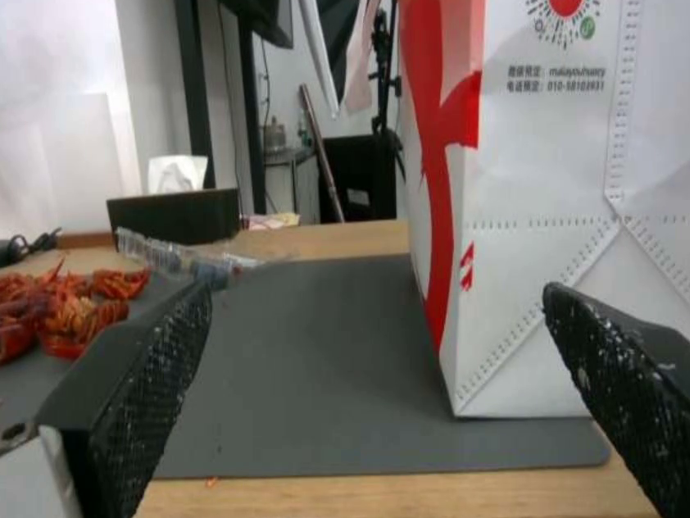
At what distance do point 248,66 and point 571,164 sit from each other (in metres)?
1.32

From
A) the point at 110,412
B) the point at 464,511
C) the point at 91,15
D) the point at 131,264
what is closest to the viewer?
the point at 110,412

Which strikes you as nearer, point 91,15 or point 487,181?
point 487,181

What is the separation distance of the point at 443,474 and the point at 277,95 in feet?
8.88

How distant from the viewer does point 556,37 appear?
0.696 feet

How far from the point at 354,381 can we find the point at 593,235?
0.18m

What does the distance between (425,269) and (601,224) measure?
0.13 m

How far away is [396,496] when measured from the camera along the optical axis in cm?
20.5

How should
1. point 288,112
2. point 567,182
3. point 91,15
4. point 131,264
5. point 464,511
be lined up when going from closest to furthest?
point 464,511, point 567,182, point 131,264, point 91,15, point 288,112

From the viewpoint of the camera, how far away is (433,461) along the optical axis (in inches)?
8.77

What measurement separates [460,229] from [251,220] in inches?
38.71

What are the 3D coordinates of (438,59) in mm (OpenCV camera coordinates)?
(62, -99, 263)

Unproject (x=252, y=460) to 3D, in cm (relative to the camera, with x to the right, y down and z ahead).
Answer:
(-5.6, 9.3, 24.0)

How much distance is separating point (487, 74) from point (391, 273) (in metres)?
0.33

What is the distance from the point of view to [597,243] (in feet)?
0.74

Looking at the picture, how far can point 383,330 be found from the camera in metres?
0.38

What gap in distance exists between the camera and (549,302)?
11.9 cm

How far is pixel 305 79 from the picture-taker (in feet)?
8.94

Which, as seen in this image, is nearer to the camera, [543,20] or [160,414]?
[160,414]

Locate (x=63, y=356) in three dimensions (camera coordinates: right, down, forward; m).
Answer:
(-0.262, 0.069, 0.363)

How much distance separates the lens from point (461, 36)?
226mm

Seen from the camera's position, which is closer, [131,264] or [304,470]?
[304,470]

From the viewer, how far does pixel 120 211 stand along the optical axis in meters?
0.76
